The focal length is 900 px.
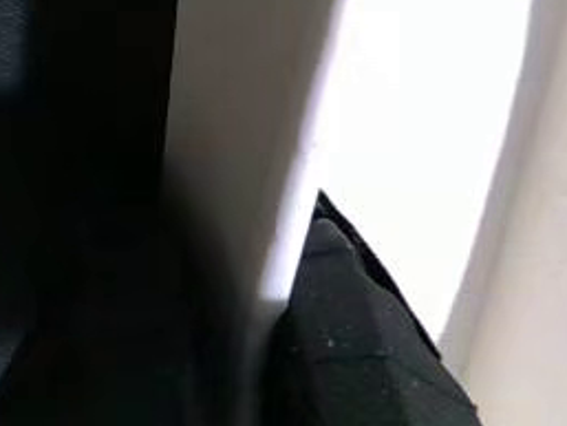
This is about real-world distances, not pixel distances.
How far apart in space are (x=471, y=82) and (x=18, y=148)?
6.6 centimetres

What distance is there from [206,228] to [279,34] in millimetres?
20

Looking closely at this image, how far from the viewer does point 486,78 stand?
132mm

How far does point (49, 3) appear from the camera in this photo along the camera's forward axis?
0.094m

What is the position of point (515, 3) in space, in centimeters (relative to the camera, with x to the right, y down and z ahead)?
(3.2, -2.9, 12.8)

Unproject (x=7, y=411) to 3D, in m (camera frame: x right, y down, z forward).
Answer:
(-0.020, 0.014, 0.064)

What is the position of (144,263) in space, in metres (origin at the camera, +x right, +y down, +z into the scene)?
(-0.012, 0.004, 0.074)

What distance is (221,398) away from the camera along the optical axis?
76 mm

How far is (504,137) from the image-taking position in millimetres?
140

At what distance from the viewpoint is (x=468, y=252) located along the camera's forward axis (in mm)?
146

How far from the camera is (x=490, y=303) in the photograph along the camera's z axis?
0.154 metres

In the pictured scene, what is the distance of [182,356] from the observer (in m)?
0.067

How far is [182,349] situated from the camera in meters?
0.067

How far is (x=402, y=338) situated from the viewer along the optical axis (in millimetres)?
73
